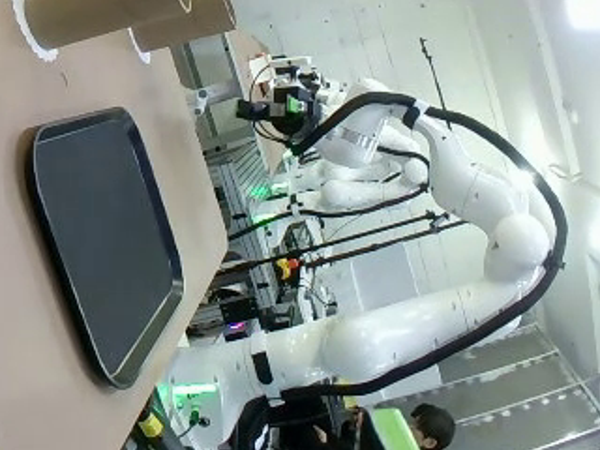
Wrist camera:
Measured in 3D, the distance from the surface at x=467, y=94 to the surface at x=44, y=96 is 4.82 m.
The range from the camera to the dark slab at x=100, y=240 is 0.72 m.
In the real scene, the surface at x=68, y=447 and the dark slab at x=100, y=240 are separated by 0.26 m, point to point.
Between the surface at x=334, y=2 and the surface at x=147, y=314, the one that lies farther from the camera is the surface at x=334, y=2.
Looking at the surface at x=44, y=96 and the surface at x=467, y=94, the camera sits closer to the surface at x=44, y=96.
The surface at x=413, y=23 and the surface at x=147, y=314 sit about 4.71 m from each other.
